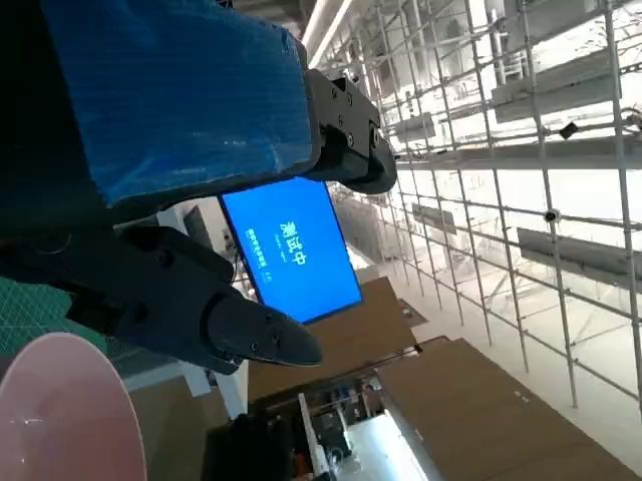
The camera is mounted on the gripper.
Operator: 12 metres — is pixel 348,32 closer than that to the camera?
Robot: yes
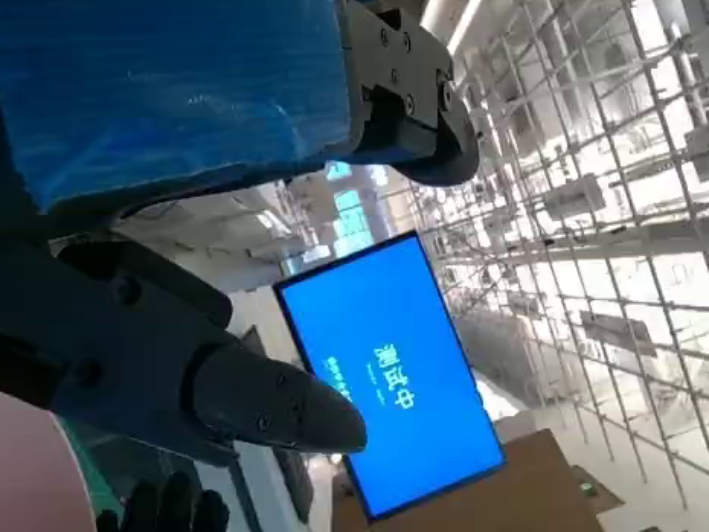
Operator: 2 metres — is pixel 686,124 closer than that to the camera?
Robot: no
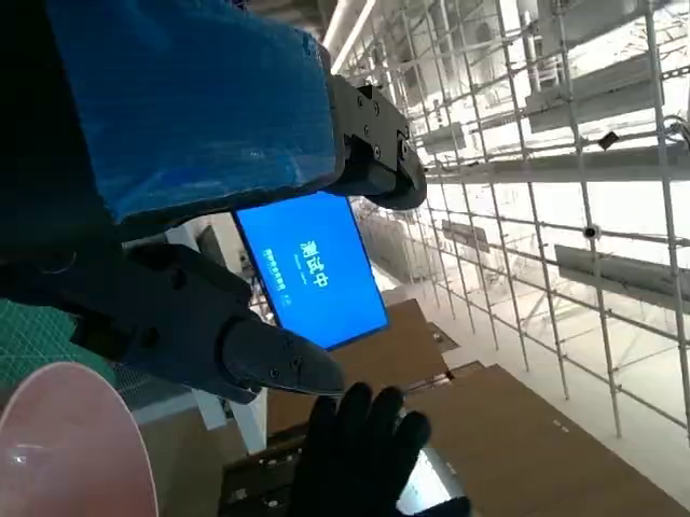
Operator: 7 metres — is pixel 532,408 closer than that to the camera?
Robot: yes
